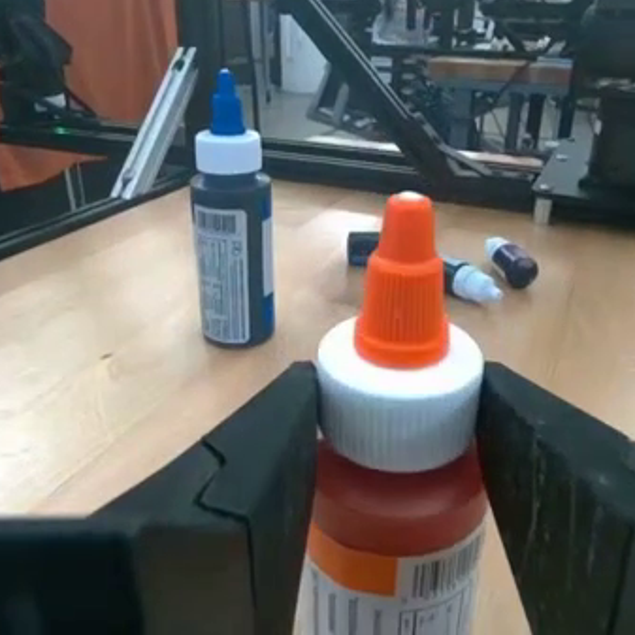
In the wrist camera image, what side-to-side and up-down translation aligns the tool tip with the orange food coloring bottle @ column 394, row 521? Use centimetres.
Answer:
left by 0.3, down by 0.9
